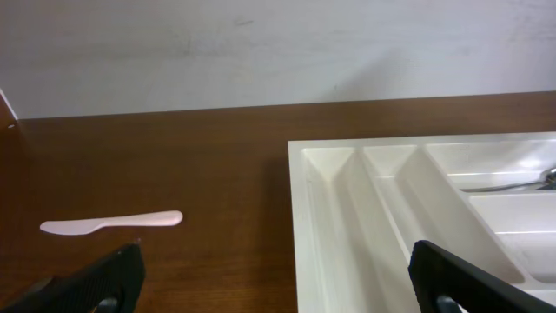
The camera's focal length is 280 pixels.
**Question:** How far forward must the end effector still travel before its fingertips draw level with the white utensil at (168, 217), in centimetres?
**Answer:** 20.2cm.

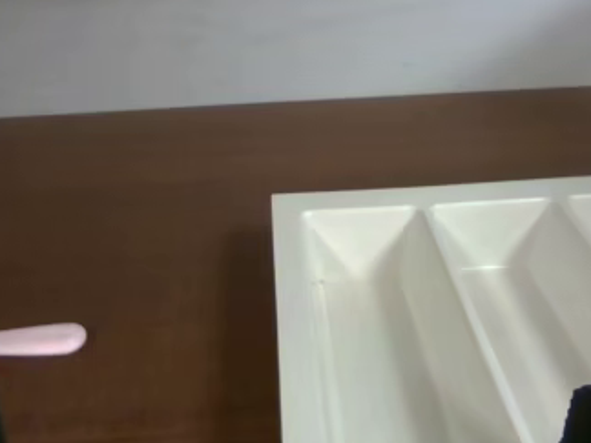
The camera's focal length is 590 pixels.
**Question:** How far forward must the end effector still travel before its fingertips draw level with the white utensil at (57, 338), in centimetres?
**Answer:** 20.3cm.

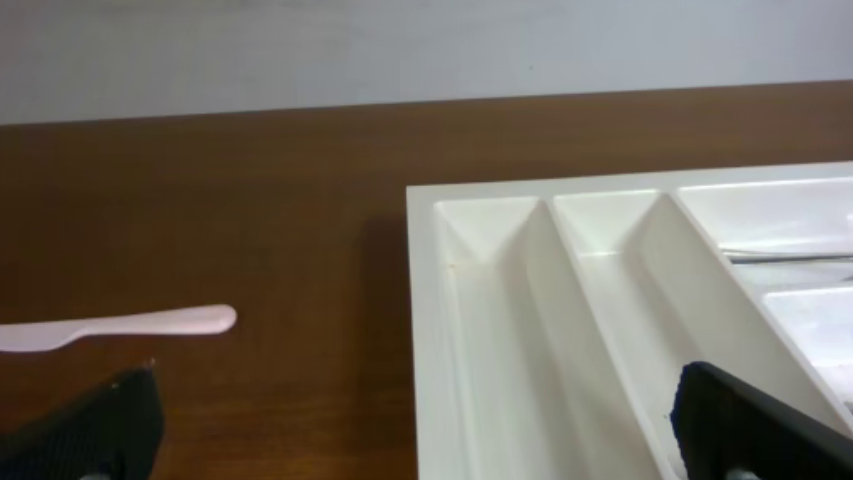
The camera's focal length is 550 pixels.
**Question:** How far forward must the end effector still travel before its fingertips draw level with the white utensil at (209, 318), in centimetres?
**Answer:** 20.3cm.

